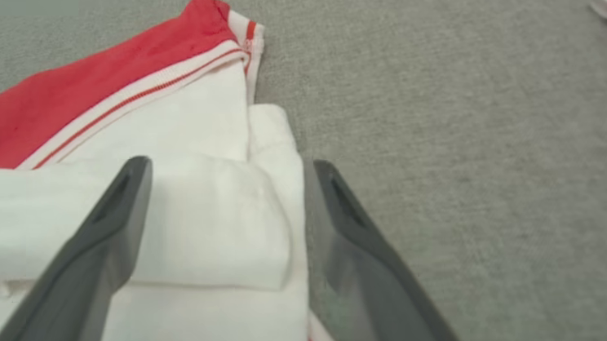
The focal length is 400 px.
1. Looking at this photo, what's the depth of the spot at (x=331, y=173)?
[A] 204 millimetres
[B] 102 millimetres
[B] 102 millimetres
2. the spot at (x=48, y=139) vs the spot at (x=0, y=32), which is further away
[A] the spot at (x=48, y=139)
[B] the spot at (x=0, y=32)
[B] the spot at (x=0, y=32)
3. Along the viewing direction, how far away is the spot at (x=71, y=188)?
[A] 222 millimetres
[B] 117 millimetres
[B] 117 millimetres
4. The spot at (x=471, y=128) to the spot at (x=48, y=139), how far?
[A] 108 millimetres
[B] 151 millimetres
[B] 151 millimetres
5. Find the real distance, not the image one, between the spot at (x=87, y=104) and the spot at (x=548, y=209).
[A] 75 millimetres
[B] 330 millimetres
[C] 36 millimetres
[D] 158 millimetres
[D] 158 millimetres
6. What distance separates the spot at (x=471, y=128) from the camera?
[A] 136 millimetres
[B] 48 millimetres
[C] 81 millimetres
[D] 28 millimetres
[A] 136 millimetres
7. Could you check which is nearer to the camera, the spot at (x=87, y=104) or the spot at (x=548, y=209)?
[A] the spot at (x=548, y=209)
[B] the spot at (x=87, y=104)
[A] the spot at (x=548, y=209)
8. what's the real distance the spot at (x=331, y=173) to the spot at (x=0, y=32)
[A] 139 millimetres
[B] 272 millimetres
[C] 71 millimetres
[B] 272 millimetres
